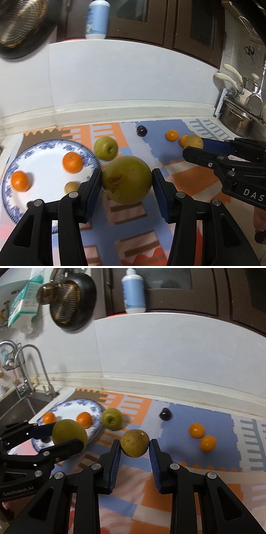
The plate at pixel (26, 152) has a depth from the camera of 21.3 cm.
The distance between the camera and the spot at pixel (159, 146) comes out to 31.4 cm.
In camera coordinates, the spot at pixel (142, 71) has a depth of 35.1 cm.
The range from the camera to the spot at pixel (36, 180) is 17.5 cm.
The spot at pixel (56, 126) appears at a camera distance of 33.2 cm.
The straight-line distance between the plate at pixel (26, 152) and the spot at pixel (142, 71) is 38.6 cm.
